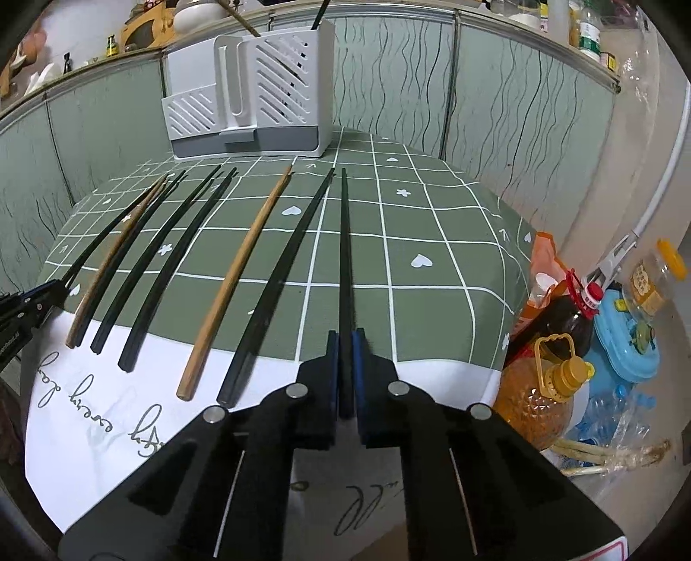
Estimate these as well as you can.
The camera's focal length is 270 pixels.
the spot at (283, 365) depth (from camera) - 0.120 meters
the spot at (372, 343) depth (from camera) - 0.130 meters
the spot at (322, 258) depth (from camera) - 0.173 meters
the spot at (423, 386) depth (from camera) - 0.113 meters
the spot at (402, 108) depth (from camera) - 0.521 meters
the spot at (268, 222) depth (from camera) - 0.199 meters
